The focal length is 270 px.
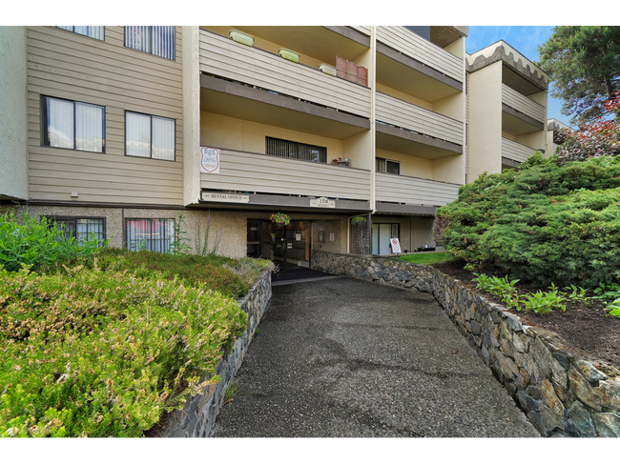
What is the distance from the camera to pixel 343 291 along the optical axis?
880 centimetres

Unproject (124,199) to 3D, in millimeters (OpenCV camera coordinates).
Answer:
(-5686, -994, 8281)

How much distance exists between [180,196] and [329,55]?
843 centimetres

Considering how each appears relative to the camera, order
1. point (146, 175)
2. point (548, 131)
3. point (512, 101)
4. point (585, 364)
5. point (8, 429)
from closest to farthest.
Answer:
point (8, 429) → point (585, 364) → point (146, 175) → point (512, 101) → point (548, 131)

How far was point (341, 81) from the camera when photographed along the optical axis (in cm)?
1021

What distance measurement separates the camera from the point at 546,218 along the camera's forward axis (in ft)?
14.0

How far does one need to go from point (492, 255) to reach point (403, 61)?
10099 mm

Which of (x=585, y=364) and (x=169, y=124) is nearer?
(x=585, y=364)

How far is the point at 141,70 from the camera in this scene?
8.56 metres

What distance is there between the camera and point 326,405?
3137mm

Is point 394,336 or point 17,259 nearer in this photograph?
point 17,259

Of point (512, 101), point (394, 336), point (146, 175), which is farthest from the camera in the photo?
point (512, 101)

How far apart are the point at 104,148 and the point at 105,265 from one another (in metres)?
5.65

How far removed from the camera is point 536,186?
576cm

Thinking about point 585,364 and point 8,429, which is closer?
point 8,429

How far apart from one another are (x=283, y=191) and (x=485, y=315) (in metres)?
6.70

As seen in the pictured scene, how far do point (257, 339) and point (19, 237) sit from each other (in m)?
3.85

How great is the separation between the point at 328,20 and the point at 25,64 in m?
9.67

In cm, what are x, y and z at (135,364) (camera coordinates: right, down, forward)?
(-112, 85, 173)

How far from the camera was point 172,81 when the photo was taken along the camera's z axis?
29.5 feet

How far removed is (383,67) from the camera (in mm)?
12016

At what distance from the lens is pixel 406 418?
291 centimetres

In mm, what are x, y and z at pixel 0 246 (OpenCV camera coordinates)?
(-4041, 187, 3527)
